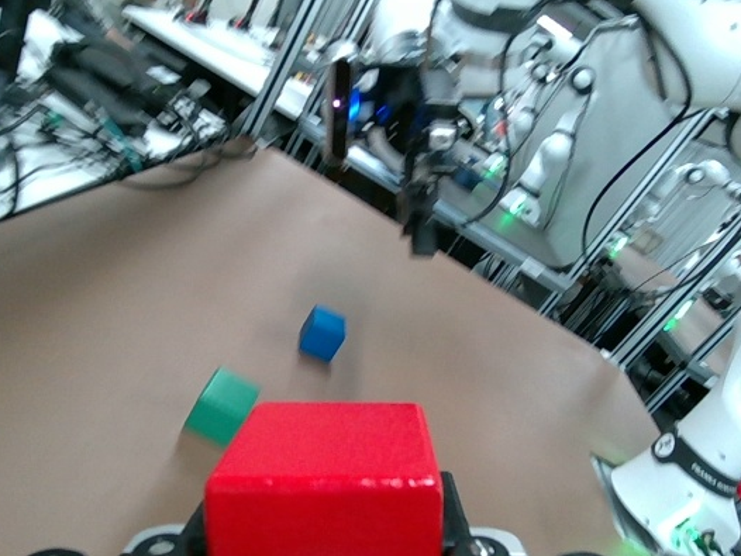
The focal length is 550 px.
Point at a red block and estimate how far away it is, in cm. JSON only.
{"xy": [326, 490], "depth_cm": 11.2}
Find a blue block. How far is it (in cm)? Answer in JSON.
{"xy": [323, 335], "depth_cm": 74.8}
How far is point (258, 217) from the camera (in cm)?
105.4
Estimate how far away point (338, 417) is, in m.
0.15
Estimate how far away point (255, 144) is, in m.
1.42
